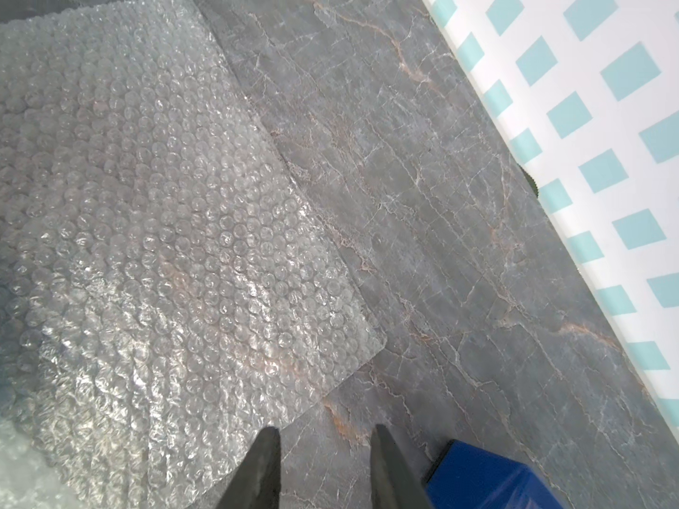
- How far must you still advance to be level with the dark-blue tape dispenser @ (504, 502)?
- Roughly 3.8 centimeters.
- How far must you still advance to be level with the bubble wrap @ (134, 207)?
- Roughly 14.0 centimeters.
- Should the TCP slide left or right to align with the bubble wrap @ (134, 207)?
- Left.
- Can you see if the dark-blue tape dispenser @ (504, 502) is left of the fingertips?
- No.
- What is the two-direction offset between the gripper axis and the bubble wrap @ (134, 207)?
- Left: 12.7 centimeters; up: 2.9 centimeters.
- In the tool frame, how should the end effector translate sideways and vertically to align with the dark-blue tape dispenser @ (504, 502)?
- Right: 9.4 centimeters; down: 9.1 centimeters.
